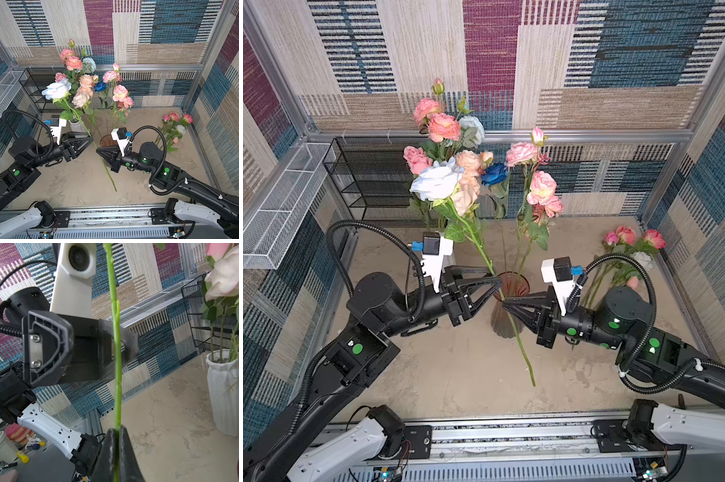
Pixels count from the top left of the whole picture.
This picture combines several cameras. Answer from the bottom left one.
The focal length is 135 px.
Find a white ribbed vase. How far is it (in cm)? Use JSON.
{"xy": [225, 392], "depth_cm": 33.9}
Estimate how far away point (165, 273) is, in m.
0.670
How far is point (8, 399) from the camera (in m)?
0.306
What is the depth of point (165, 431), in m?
0.495
